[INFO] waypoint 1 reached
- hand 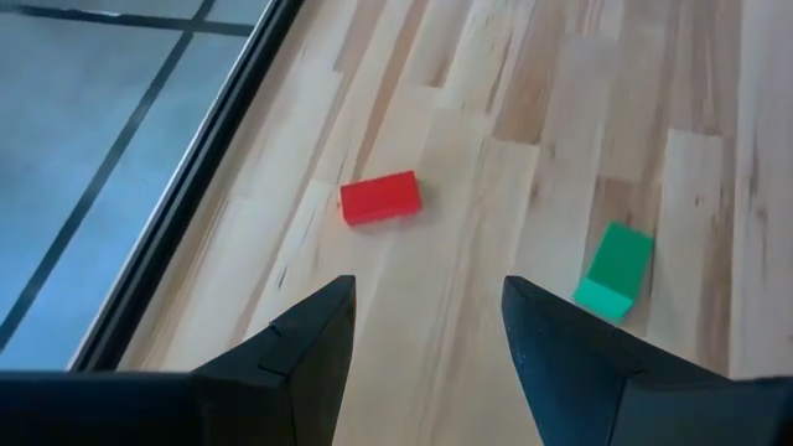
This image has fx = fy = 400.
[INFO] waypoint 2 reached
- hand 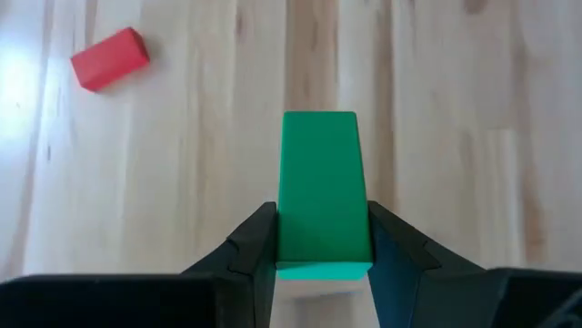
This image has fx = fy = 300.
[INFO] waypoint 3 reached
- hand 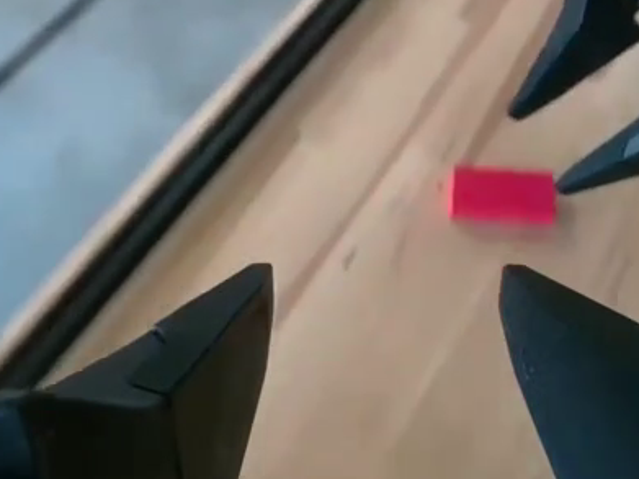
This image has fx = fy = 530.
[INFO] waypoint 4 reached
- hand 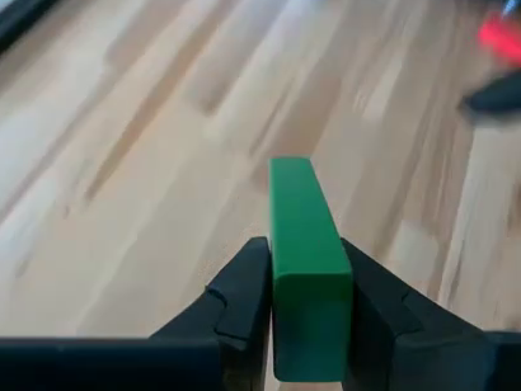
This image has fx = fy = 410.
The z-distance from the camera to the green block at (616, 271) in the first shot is 25 cm.
